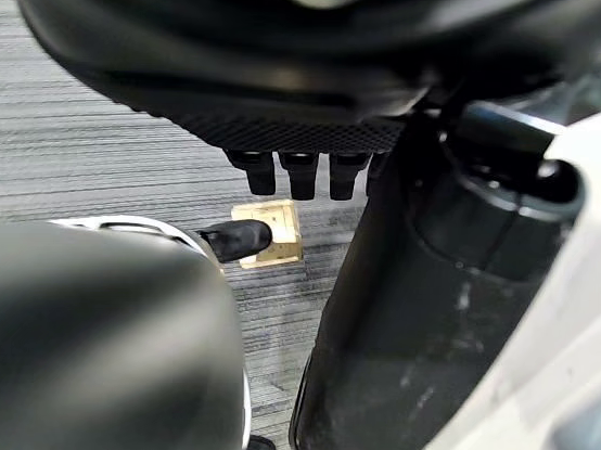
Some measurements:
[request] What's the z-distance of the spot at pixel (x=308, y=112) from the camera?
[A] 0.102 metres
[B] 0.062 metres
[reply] [B] 0.062 metres
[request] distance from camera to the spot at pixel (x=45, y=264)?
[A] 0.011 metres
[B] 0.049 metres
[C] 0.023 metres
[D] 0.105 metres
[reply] [D] 0.105 metres
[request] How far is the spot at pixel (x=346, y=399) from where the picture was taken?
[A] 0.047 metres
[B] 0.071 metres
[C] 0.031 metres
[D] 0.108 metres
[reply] [B] 0.071 metres
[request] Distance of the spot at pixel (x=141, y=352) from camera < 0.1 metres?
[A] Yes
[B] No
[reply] [A] Yes
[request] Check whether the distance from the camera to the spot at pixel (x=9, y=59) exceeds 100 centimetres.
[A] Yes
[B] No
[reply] [B] No
